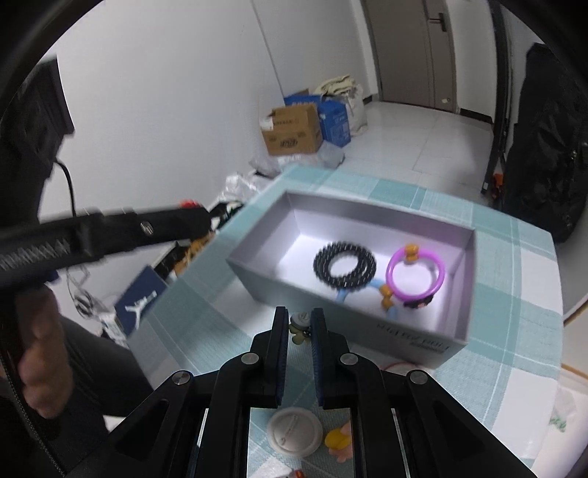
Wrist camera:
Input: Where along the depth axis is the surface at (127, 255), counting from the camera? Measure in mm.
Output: 742 mm.
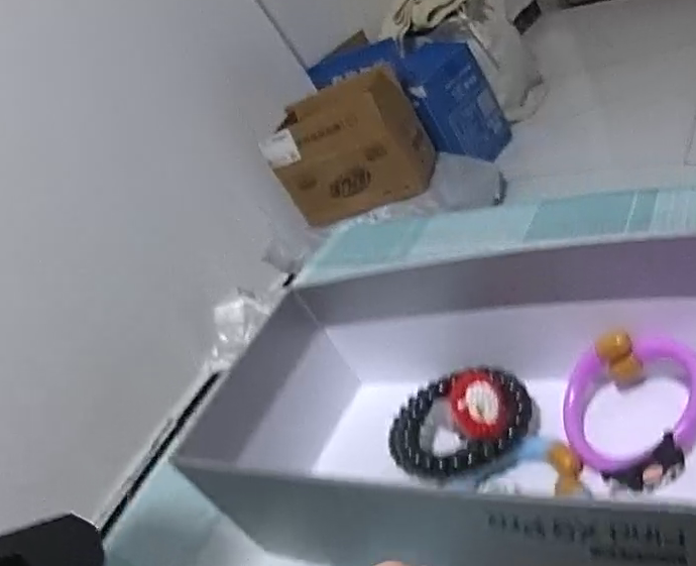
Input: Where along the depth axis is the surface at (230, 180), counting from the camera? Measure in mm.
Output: 1205 mm.
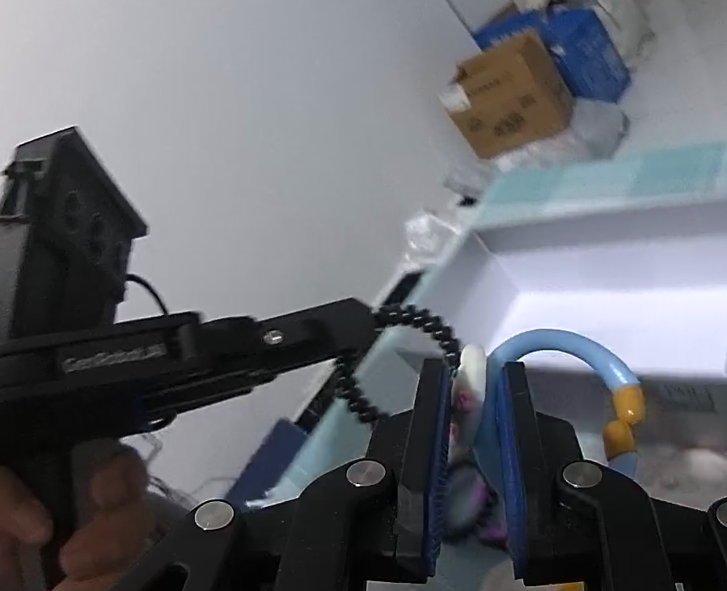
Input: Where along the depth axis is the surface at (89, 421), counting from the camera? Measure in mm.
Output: 146 mm.
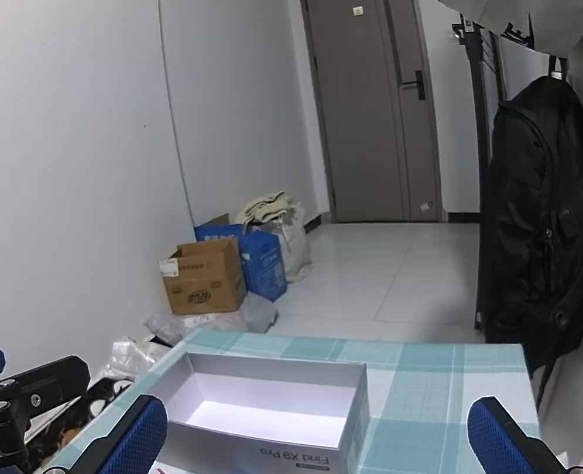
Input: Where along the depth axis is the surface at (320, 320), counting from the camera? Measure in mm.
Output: 1325 mm.
